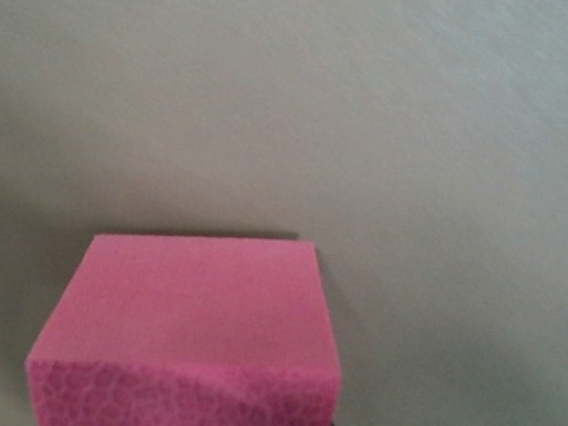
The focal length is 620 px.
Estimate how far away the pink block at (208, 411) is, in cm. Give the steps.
Real size ~ 5.8 cm
Edges: (35, 411), (333, 411)
Apparent size = 333 - 35 = 298 px
Depth = focal length * real size / apparent size = 620 * 5.8 / 298 = 12.1 cm
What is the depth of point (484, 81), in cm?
15.4
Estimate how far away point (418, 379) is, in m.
0.186
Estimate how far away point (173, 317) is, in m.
0.129
